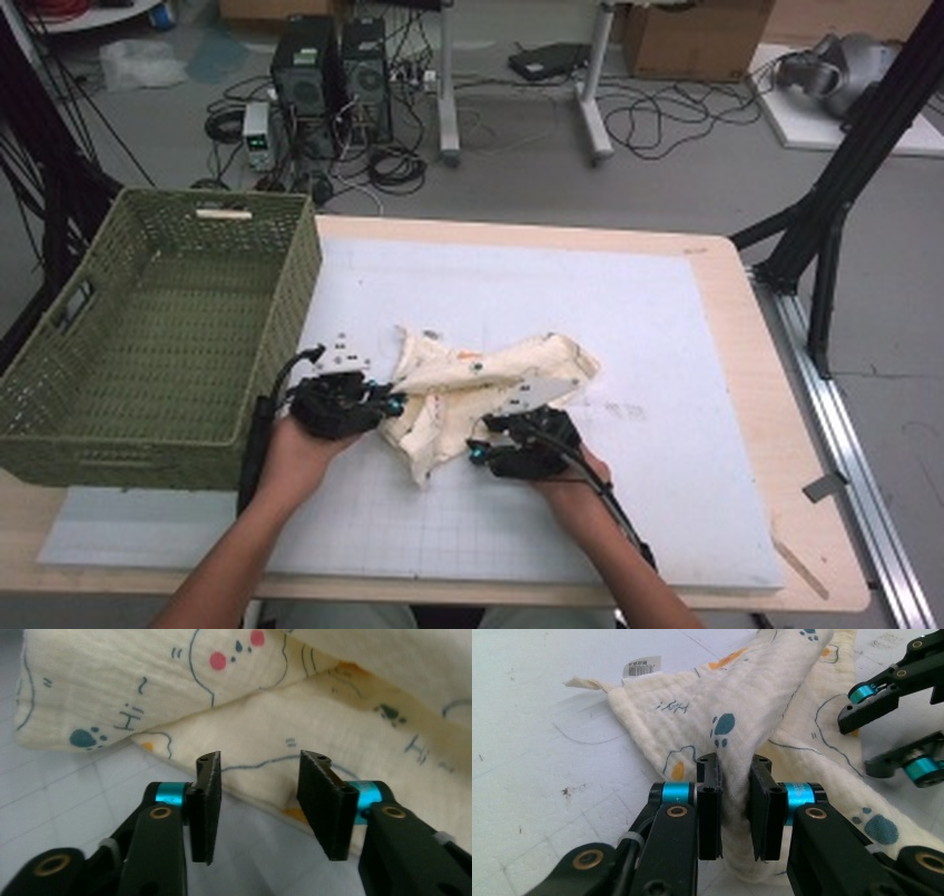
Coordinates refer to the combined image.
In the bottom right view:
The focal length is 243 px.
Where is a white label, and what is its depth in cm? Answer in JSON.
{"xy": [642, 667], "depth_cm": 20.0}
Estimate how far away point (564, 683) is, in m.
0.183
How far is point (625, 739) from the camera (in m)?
0.161
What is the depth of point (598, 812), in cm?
13.3
